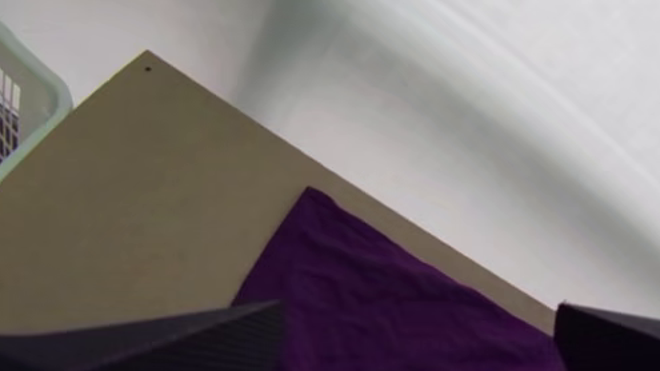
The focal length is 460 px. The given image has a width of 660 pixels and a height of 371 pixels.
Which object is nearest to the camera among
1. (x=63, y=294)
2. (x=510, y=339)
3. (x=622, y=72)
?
(x=63, y=294)

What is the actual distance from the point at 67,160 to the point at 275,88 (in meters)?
0.28

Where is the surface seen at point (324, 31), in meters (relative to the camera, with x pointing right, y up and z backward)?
(-0.010, 0.173, -0.499)

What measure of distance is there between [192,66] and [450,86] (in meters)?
0.34

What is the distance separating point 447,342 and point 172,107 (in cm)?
38.7

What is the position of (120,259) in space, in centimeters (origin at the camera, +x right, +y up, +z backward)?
(-18.3, -6.1, -36.6)

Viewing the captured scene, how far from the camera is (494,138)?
20.46 inches

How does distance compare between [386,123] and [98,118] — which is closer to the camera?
[98,118]

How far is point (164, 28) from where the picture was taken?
1.829 feet

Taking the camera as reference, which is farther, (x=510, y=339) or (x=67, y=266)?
(x=510, y=339)

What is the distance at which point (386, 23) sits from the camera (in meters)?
0.47

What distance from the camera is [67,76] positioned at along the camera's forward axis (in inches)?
26.23

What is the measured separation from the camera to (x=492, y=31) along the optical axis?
43.4 cm

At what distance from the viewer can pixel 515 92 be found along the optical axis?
472 millimetres

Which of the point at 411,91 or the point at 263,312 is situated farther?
the point at 411,91

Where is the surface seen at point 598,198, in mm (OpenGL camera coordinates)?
(343, -15, -521)

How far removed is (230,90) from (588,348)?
22.50 inches

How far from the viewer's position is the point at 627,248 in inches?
21.94

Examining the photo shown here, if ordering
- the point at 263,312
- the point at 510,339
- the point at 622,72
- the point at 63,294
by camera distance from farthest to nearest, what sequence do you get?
the point at 510,339 → the point at 622,72 → the point at 63,294 → the point at 263,312

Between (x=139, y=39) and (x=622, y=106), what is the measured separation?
61.8 cm

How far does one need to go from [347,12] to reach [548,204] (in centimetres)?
35.4

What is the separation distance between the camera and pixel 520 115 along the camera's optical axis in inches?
19.19

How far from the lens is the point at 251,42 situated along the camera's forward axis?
536 mm
